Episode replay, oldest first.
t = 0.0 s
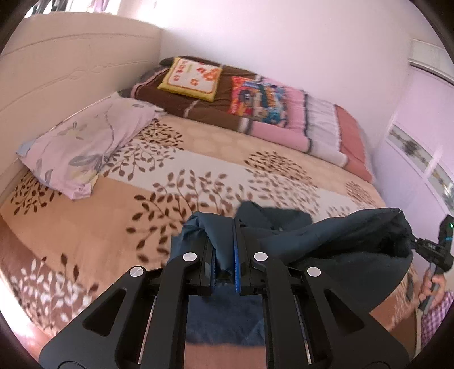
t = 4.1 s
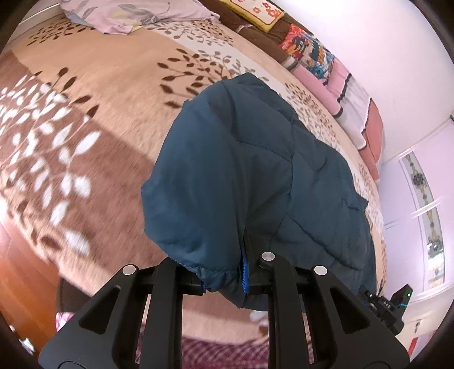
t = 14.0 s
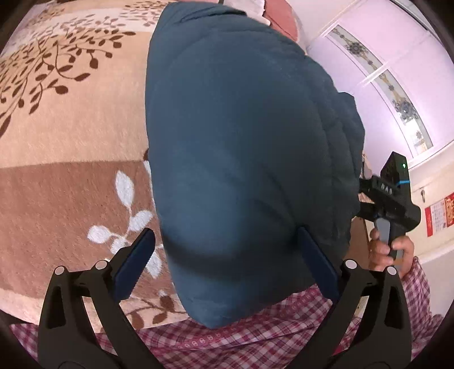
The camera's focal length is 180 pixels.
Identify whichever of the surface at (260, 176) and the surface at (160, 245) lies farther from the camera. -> the surface at (160, 245)
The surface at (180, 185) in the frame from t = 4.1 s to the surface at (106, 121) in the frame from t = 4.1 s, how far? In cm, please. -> about 17.1 cm
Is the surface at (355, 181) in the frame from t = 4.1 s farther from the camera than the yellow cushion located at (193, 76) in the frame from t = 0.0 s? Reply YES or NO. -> NO
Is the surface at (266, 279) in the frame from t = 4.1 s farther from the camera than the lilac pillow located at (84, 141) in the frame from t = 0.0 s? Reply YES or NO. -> NO
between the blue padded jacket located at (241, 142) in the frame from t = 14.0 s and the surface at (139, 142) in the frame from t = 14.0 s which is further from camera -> the surface at (139, 142) in the frame from t = 14.0 s
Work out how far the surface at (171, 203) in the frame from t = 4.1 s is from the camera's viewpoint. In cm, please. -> about 7.6 cm
